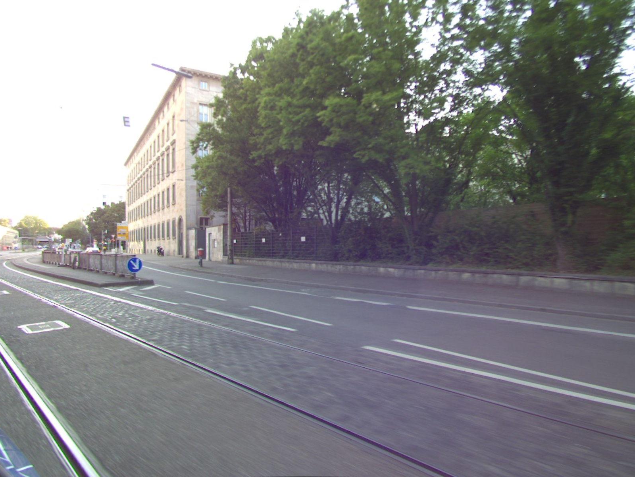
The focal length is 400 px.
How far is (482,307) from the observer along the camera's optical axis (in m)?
10.7

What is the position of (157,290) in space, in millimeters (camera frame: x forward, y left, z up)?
(14252, 5825, -1848)

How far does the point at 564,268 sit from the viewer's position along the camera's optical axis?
13.1 m

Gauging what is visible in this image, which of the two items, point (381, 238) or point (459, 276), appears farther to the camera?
point (381, 238)

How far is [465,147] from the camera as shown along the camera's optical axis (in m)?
17.9

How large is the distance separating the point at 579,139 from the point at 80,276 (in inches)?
835

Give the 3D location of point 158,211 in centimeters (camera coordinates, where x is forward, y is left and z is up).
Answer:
(5536, 2246, 366)

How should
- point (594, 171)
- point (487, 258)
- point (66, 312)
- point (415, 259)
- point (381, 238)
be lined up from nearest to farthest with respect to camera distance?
point (66, 312)
point (594, 171)
point (487, 258)
point (415, 259)
point (381, 238)

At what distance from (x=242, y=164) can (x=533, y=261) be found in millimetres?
17054

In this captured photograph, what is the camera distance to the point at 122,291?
13468mm

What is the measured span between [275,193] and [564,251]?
58.5ft

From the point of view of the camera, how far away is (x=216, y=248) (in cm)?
3448

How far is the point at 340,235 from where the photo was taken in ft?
74.2

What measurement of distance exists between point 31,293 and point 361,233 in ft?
45.0

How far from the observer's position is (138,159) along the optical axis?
7377 cm

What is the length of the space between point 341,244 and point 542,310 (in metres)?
12.1

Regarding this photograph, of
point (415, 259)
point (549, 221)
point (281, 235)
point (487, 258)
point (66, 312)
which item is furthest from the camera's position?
point (281, 235)

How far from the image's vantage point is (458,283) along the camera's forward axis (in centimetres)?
1466

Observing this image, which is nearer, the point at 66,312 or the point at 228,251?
the point at 66,312

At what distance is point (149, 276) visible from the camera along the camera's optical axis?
2234 cm

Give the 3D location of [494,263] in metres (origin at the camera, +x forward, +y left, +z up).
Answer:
(14.66, -6.46, -0.88)

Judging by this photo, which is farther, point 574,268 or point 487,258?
point 487,258

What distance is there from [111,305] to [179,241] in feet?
122
